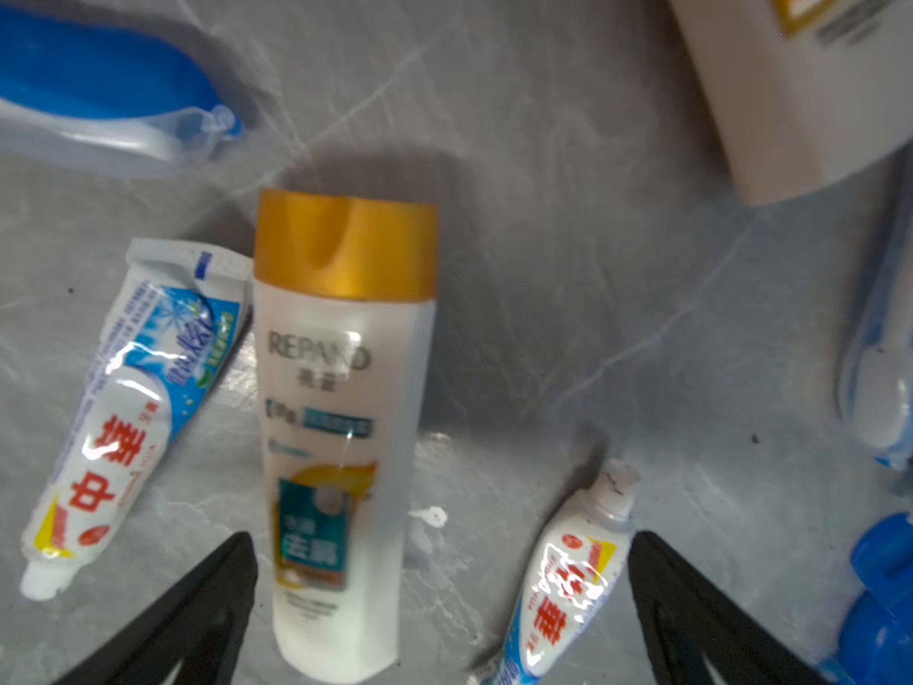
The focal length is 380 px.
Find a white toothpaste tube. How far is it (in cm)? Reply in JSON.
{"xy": [577, 560], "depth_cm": 12.2}
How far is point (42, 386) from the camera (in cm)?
10.2
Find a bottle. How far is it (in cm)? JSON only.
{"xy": [346, 253], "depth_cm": 7.4}
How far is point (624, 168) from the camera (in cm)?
10.0
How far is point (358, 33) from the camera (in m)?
0.086
